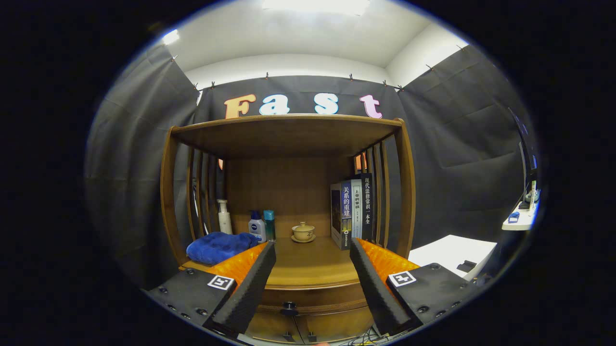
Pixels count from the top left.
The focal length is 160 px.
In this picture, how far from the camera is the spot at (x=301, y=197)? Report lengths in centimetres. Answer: 68.9
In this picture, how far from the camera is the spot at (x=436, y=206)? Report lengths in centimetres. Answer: 81.0
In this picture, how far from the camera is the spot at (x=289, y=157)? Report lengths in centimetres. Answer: 69.5
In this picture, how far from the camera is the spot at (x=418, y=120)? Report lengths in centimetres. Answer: 89.6
